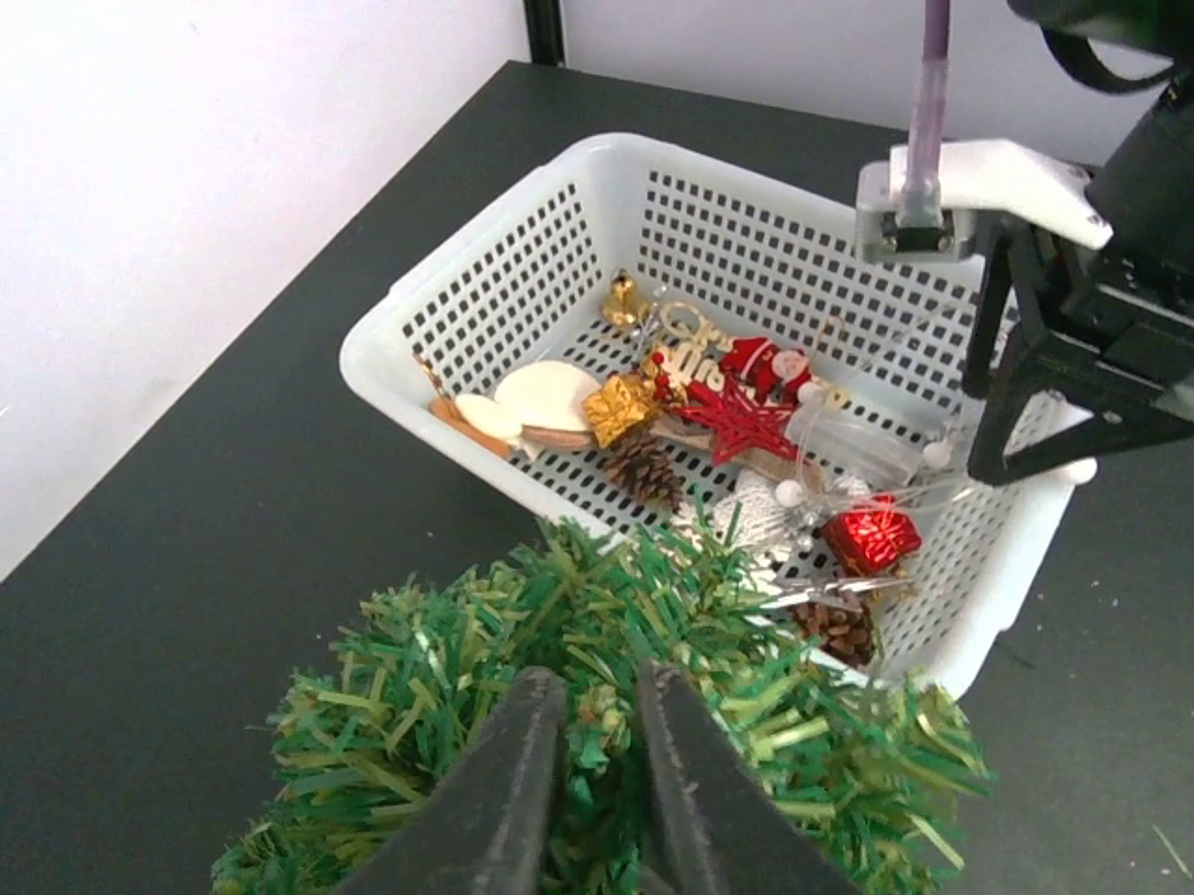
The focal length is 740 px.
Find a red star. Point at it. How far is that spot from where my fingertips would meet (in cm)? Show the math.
Where the fingertips would meet: at (603, 705), depth ~ 9.6 cm
Red star: at (739, 420), depth ~ 45.2 cm
Forward = object depth - fingertip depth = 45.2 - 9.6 = 35.6 cm
Right of the fingertips ~ 8.6 cm
Down from the fingertips ~ -5.3 cm
Distance = sqrt(forward**2 + right**2 + down**2) = sqrt(35.6**2 + 8.6**2 + (-5.3)**2) = 37.0 cm
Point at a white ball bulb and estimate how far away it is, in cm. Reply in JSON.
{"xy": [790, 493], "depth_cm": 41.1}
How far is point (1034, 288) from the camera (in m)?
0.251
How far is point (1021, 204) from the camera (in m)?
0.241
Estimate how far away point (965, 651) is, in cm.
28.4
